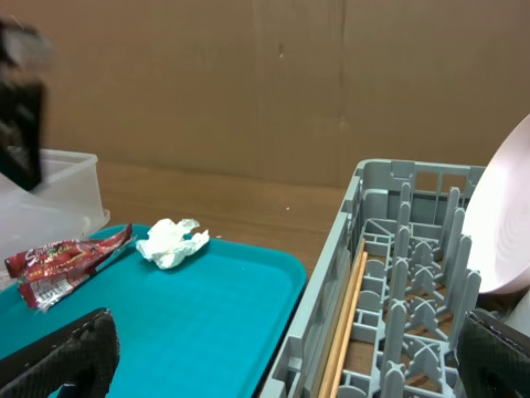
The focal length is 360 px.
the white tissue at (165, 249) lateral side vs the fingertips ... Left
depth of the white tissue at (165, 249) ... 41.8 cm
the red wrapper at (52, 266) lateral position vs fingertips ... Left: 25.2 cm
the red wrapper at (52, 266) approach-axis distance ahead of gripper ... 24.2 cm
